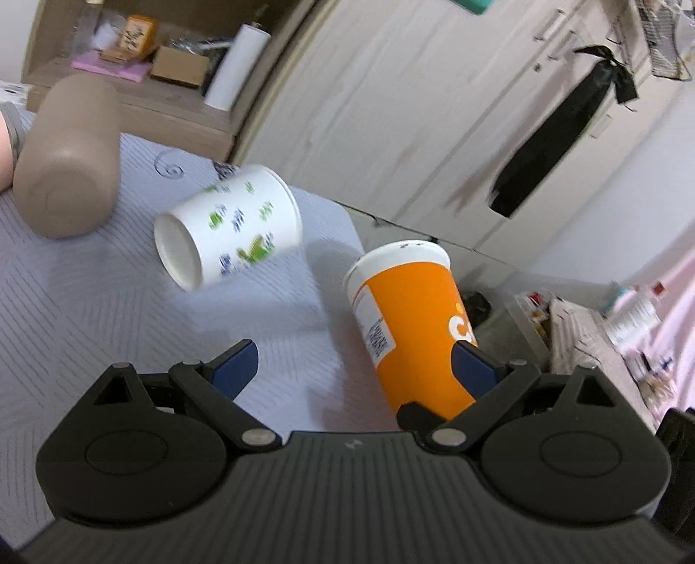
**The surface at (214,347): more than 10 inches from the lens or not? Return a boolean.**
false

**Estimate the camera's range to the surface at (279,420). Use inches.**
Estimated at 6.8 inches.

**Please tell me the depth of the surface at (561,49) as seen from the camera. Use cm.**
Around 45.2 centimeters.

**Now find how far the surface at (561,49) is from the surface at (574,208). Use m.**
roughly 0.719 meters

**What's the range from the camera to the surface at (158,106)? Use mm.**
Approximately 428 millimeters.

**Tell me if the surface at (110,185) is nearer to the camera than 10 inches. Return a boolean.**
true

